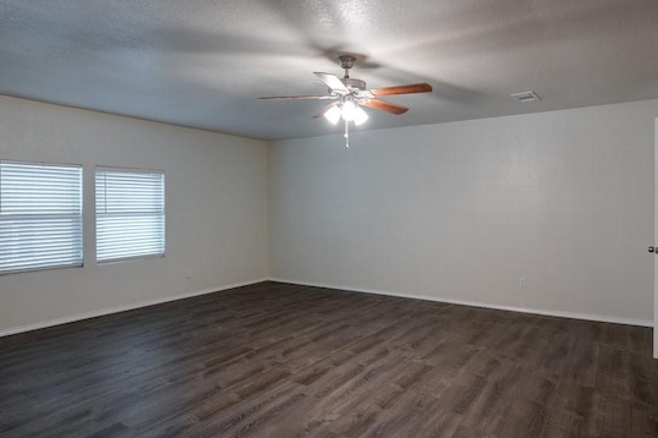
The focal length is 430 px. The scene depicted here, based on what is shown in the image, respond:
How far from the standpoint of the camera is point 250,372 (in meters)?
3.47

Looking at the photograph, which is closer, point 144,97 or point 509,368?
point 509,368

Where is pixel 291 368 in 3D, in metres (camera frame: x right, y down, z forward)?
(-0.29, 1.20, 3.54)

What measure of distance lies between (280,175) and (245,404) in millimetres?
4888

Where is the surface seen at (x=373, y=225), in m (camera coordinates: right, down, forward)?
(0.67, 0.10, 6.40)

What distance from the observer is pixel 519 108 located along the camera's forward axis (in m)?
4.75

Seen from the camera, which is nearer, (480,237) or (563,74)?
(563,74)

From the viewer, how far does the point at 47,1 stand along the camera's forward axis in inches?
91.6

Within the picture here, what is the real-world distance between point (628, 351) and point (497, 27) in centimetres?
306

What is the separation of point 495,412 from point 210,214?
4949mm

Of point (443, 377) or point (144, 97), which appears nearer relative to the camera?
point (443, 377)

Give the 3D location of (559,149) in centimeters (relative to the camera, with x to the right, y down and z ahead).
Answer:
(267, -80, 487)

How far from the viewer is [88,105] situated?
4.88 m

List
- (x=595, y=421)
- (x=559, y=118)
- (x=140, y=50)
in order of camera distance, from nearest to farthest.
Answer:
(x=595, y=421) < (x=140, y=50) < (x=559, y=118)

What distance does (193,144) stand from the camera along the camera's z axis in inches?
248

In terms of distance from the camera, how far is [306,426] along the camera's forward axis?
263 centimetres

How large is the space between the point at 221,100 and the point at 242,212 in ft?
9.24

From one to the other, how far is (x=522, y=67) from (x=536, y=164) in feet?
6.63

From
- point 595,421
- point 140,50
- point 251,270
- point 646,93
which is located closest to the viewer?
point 595,421

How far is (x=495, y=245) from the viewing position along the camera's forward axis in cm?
535

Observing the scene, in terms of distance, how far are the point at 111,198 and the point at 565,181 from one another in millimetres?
5392

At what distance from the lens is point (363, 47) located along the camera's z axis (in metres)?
2.91

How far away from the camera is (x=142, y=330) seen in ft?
15.2
